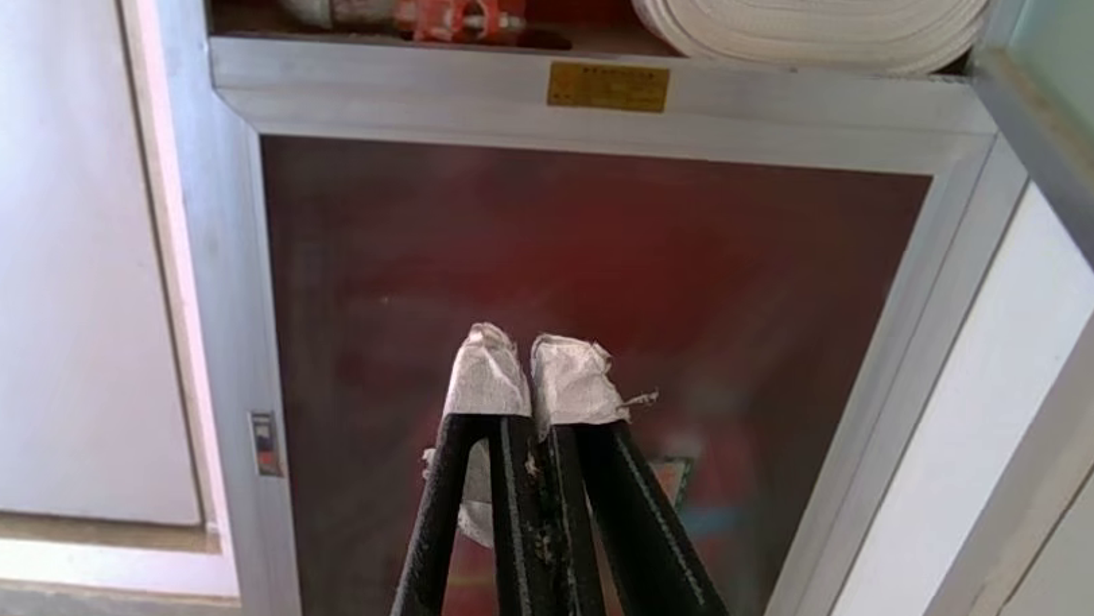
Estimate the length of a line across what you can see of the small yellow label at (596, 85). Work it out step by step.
True size ≈ 9.1 cm
Opposite edges: (549, 82), (667, 91)
Apparent size = √((667 - 549)² + (91 - 82)²) = 118 px
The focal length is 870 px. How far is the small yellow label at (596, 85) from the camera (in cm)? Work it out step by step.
Distance = focal length × true size / apparent size = 870 × 9.1 / 118 = 67.1 cm
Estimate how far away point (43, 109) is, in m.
0.942
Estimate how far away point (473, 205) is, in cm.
73.4
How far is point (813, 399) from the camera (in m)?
0.840
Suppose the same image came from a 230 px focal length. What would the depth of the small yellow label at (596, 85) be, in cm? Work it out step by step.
Distance = focal length × true size / apparent size = 230 × 9.1 / 118 = 17.7 cm
